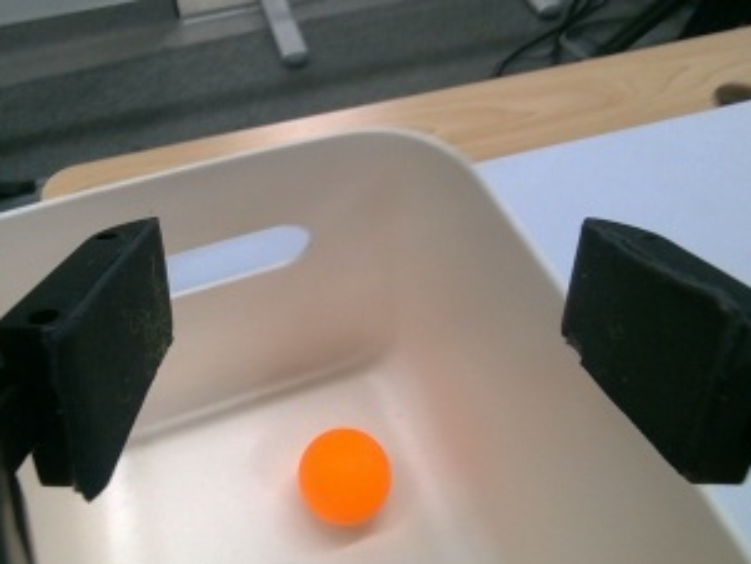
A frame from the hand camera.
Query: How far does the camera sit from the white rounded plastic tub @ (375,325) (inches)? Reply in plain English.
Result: The z-distance from the camera to the white rounded plastic tub @ (375,325) is 10.5 inches.
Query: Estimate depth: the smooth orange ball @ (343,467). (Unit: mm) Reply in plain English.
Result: Measured from the camera, the smooth orange ball @ (343,467) is 240 millimeters away.
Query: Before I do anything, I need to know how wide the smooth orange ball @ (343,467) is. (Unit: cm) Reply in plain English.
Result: Side to side, the width of the smooth orange ball @ (343,467) is about 4.0 centimeters.
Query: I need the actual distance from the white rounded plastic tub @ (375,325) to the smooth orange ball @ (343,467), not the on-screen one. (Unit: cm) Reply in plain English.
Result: Measured in 3D, the distance from the white rounded plastic tub @ (375,325) to the smooth orange ball @ (343,467) is 6.9 centimeters.
